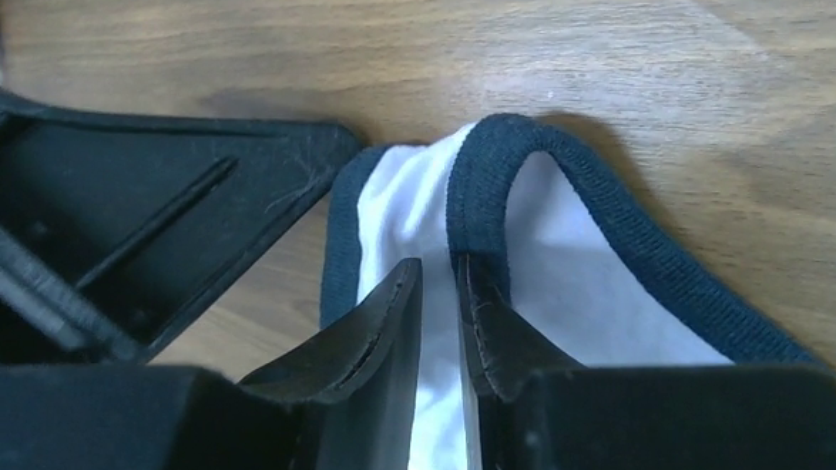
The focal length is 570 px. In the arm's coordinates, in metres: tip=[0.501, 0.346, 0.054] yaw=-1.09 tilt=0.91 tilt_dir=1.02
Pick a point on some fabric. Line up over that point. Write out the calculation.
Fabric: pixel (510, 191)
Going straight down, the gripper lands at: (441, 268)
Gap right in the image ≈ 0.019 m
Gap up in the image ≈ 0.021 m
Image right, in the arm's axes = (cos(yaw), sin(yaw)) = (cos(-1.09), sin(-1.09)) = (0.462, -0.887)
Image up, in the arm's axes = (-sin(yaw), cos(yaw)) = (0.887, 0.462)
Move = gap right * image right + gap up * image up = 0.019 * (0.462, -0.887) + 0.021 * (0.887, 0.462) = (0.027, -0.007) m
Target = tip + move = (0.501, 0.346) + (0.027, -0.007) = (0.528, 0.339) m
Length of the move = sqrt(0.027^2 + (-0.007)^2) = 0.028 m
Already lined up (within 0.02 m)? 0.028 >= 0.02, so no
